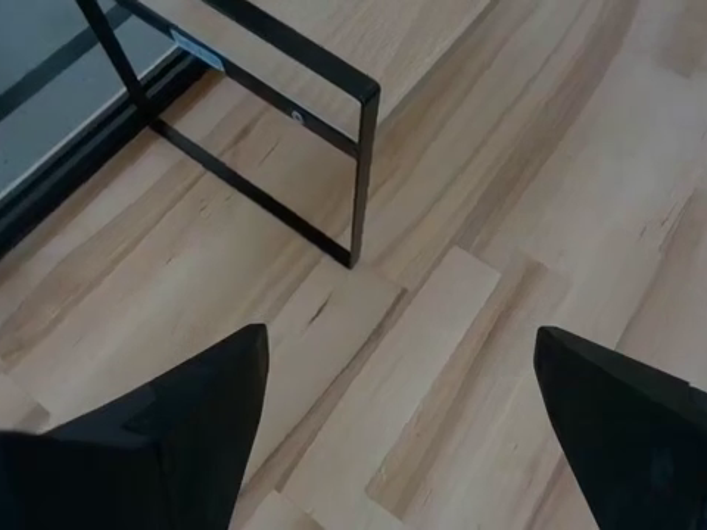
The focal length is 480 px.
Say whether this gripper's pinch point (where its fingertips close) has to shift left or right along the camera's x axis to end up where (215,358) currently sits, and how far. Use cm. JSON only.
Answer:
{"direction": "left", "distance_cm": 3.9}

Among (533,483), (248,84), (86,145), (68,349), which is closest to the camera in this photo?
(248,84)

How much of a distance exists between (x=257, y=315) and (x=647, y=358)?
0.28 meters

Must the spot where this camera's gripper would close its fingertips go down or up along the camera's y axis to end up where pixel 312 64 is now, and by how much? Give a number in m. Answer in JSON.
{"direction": "up", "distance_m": 0.096}

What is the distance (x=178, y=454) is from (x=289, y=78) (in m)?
0.19

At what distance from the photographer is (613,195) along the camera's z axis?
0.37 metres

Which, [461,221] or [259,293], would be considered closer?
[259,293]

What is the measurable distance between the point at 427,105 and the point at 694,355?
0.909ft

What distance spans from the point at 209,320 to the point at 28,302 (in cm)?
12.3

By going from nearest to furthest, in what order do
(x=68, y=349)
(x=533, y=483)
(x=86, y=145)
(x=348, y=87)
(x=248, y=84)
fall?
(x=348, y=87) < (x=248, y=84) < (x=533, y=483) < (x=68, y=349) < (x=86, y=145)

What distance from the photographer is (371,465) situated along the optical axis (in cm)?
29.7

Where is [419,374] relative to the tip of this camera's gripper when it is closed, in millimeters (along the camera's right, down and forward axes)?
(30, 53, 209)

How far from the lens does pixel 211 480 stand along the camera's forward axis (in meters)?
0.08

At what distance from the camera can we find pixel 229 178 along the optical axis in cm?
36.6

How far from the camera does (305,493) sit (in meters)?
0.29

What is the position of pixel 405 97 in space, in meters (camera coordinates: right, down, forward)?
(0.024, -0.077, 0.220)

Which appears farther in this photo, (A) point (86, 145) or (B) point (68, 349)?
(A) point (86, 145)

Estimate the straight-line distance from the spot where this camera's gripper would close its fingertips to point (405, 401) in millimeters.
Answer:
215

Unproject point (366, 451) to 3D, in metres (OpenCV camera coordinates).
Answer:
(0.008, 0.118, 0.300)

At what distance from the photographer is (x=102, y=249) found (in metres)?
0.34

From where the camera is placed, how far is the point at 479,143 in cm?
38.6

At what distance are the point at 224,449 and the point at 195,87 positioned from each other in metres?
0.38

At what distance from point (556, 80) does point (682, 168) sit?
0.423 ft

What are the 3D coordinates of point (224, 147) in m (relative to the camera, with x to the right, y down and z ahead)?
(-0.101, -0.091, 0.377)

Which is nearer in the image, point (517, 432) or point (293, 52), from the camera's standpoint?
point (293, 52)

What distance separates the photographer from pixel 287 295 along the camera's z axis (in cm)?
33.6

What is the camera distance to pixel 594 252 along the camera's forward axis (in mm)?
354
